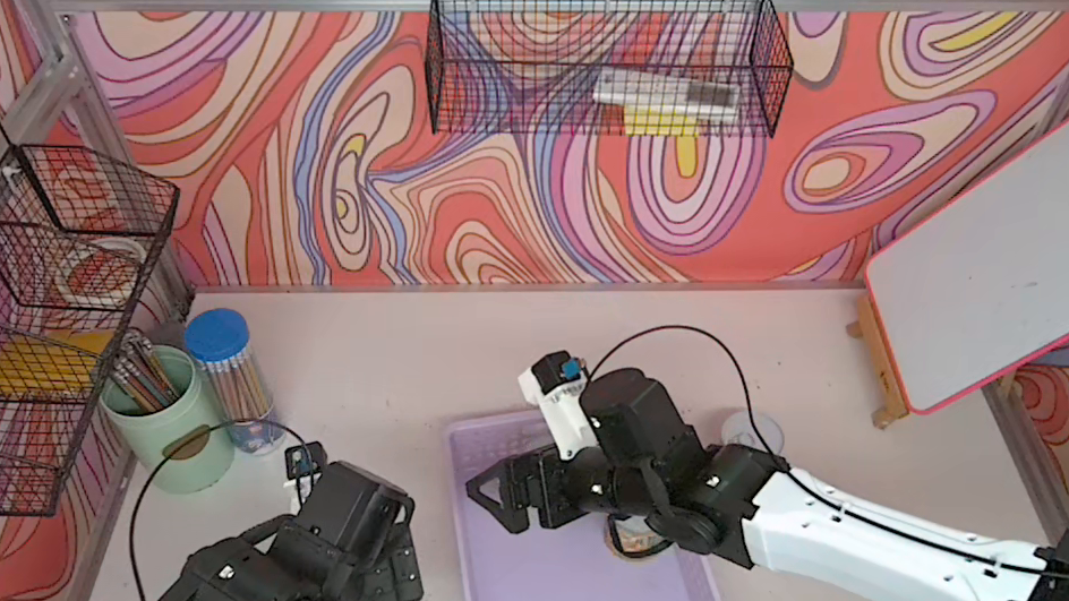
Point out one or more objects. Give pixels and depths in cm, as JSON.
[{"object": "wooden easel stand", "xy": [896, 404], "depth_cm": 103.5}, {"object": "pink framed whiteboard", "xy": [963, 298], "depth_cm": 110.3}, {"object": "blue lid pencil tube", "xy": [217, 337], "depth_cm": 90.8}, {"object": "green pencil cup", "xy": [157, 402], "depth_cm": 93.9}]
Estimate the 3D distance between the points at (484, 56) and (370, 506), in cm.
63.1
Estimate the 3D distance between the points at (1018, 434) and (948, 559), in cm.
71.8
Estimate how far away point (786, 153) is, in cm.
110.3
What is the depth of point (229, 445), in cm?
102.9
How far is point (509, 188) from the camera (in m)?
1.141
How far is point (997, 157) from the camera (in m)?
1.103
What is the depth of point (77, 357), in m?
0.719
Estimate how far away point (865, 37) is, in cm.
98.1
